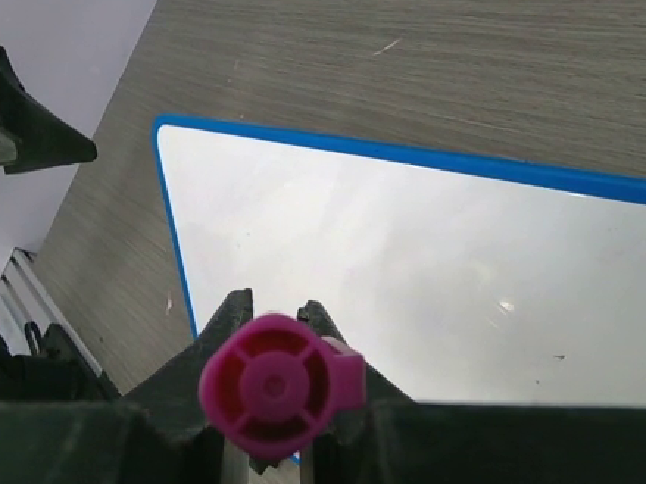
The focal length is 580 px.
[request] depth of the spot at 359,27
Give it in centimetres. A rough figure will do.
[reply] 47 centimetres
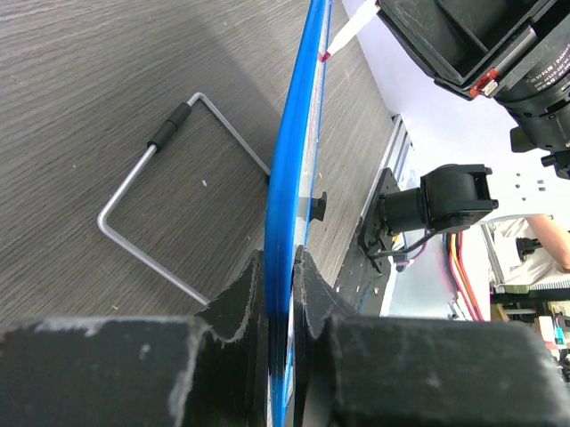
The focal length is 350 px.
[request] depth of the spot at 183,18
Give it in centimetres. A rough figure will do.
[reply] 29 centimetres
